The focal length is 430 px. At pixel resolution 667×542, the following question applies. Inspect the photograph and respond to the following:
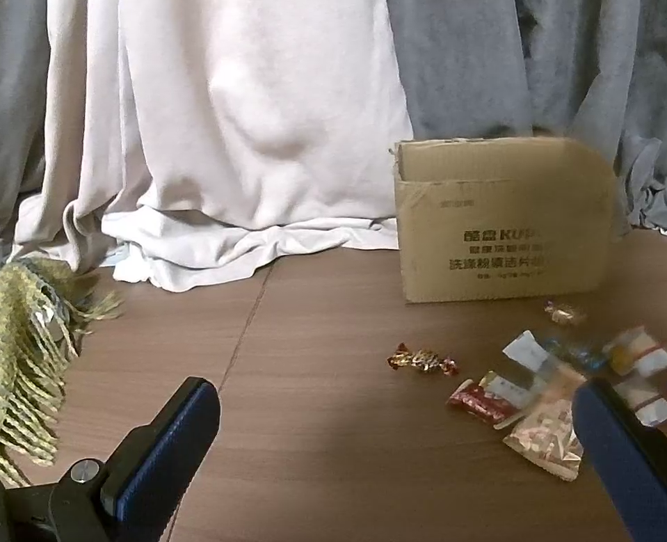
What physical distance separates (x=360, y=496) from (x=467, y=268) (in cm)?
26.4

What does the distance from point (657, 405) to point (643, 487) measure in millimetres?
314

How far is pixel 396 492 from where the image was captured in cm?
28.0

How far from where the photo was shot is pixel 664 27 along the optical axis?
377 mm

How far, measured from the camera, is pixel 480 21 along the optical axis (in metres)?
0.417

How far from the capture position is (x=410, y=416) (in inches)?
13.46

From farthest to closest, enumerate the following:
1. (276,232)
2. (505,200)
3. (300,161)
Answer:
(276,232)
(300,161)
(505,200)

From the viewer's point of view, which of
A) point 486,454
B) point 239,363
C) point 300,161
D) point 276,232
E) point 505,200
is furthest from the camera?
point 276,232

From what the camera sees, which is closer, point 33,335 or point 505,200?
point 505,200

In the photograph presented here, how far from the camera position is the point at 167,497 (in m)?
0.078

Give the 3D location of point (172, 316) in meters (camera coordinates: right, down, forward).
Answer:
(-0.211, 0.060, 0.528)

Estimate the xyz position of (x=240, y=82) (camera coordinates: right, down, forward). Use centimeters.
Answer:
(-12.5, -23.8, 50.2)

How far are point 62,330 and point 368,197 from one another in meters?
0.457

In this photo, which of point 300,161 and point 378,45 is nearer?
point 378,45

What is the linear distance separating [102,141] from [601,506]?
66.7 cm

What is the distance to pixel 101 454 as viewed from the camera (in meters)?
0.337

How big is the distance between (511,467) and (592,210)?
10.71 inches

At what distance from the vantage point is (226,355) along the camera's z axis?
17.61 inches

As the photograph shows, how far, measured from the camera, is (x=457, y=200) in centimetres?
40.0

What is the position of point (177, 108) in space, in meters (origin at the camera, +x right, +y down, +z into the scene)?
(-0.192, -0.191, 0.464)

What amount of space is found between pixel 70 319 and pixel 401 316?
45.9 centimetres

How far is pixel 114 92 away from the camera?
1.527 feet
